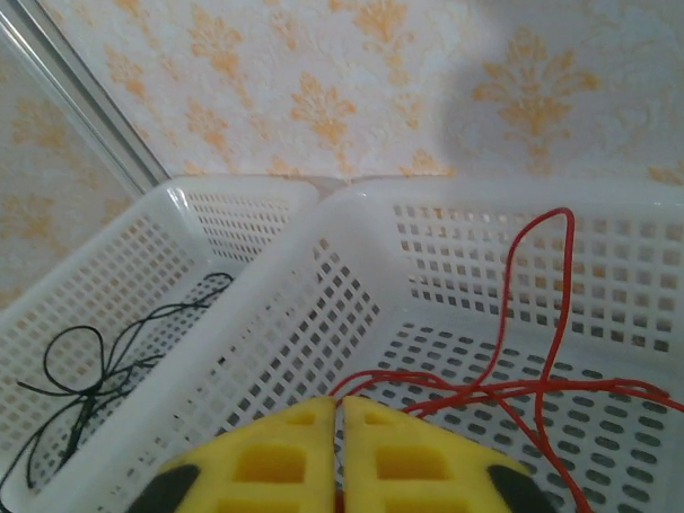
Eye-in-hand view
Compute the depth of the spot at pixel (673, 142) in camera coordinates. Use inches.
7.7 inches.

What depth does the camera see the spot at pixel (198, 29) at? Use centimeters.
It's 31.4 centimeters away.

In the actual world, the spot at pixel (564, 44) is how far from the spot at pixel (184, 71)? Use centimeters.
Best guess: 28.7 centimeters.

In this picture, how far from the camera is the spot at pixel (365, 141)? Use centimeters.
Approximately 30.2 centimeters.

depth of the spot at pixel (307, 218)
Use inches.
Its depth is about 12.3 inches.

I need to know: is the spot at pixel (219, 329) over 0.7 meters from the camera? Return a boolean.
false

